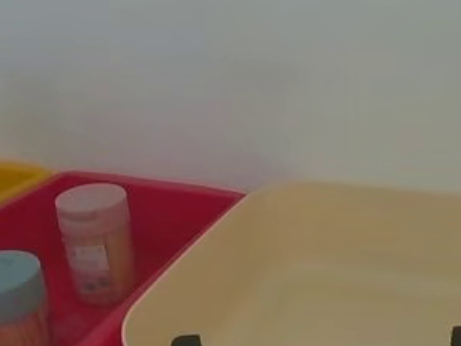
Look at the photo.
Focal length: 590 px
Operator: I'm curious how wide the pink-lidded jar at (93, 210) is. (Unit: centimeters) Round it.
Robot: It measures about 5 centimeters.
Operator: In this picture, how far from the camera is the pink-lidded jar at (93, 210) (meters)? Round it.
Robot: Maybe 0.41 meters.
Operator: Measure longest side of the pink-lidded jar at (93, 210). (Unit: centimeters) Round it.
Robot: close to 9 centimeters
